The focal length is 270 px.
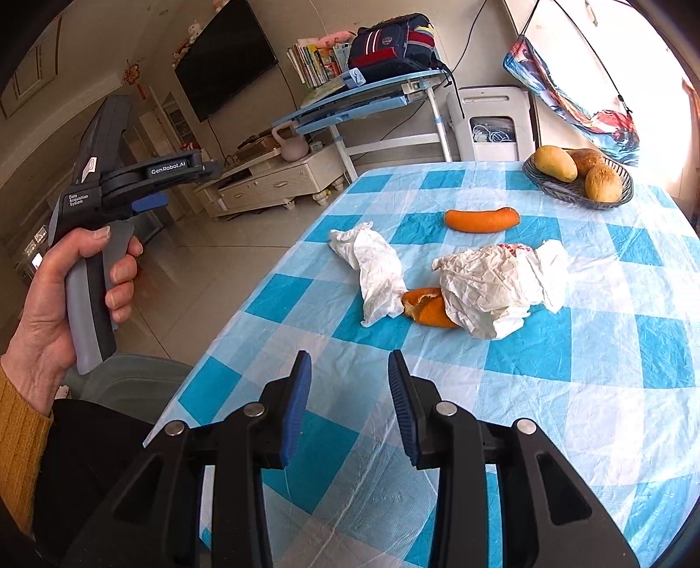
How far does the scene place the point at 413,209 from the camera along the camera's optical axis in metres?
0.290

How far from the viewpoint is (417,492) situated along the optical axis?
0.338ft

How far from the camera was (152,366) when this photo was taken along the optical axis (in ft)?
1.814

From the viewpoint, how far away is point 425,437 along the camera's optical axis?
6.3 cm

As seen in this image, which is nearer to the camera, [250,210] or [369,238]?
[369,238]

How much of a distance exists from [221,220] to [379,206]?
2.447 meters

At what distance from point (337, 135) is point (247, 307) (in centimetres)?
138.4

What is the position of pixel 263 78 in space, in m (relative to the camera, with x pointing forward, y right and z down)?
(1.372, -0.613, -1.515)

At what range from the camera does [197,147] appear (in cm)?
226.5

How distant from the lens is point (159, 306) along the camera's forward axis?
1551mm

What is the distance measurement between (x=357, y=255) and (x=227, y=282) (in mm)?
1297

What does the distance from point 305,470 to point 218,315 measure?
1.167 metres

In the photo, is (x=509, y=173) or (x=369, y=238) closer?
(x=369, y=238)

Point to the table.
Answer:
(590, 393)

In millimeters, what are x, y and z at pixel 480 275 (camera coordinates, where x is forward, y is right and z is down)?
(139, 73, -10)

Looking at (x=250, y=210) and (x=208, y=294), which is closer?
(x=208, y=294)

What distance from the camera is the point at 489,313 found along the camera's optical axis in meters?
0.128

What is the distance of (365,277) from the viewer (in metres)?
0.201
